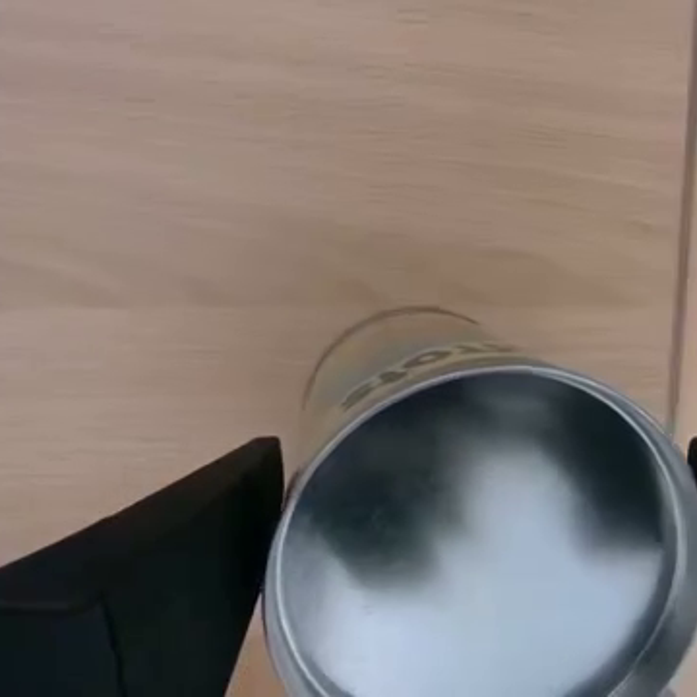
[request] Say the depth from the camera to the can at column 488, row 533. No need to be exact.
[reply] Roughly 10 cm.
